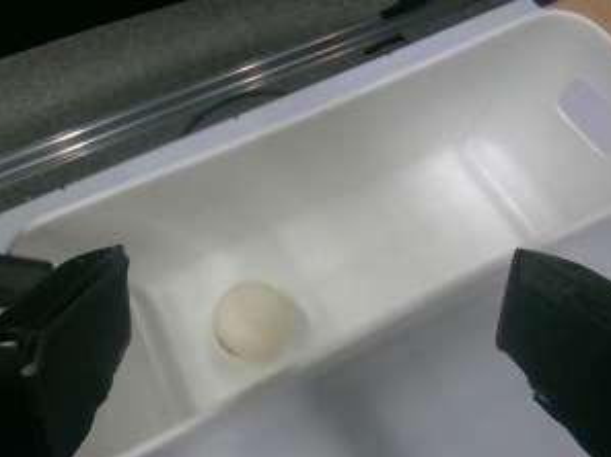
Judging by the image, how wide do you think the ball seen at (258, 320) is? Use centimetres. Close to 5.1 centimetres.
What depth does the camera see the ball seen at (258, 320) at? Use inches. Roughly 9.9 inches.
